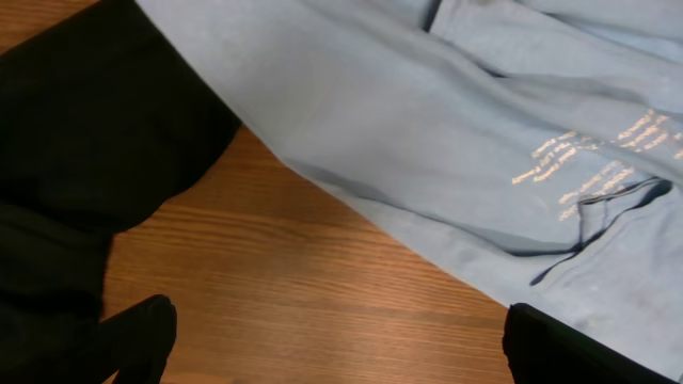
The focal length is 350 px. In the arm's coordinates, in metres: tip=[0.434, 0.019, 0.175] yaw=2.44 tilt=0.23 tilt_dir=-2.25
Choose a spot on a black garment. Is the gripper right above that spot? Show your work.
Black garment: pixel (117, 126)
Going straight down, the gripper lands at: (342, 183)
Offset right in the picture ≈ -0.155 m
Offset up in the picture ≈ 0.043 m
Picture right, in the arm's axes = (cos(yaw), sin(yaw)) = (cos(2.44), sin(2.44)) = (-0.764, 0.645)
Picture up, in the arm's axes = (-sin(yaw), cos(yaw)) = (-0.645, -0.764)
Move = offset right × picture right + offset up × picture up = -0.155 × (-0.764, 0.645) + 0.043 × (-0.645, -0.764) = (0.091, -0.133) m
Goal = tip + move = (0.434, 0.019) + (0.091, -0.133) = (0.525, -0.114) m
Length of the move = √(0.091² + (-0.133)²) = 0.161 m
Lined up (within 0.02 m)? 0.161 ≥ 0.02, so no
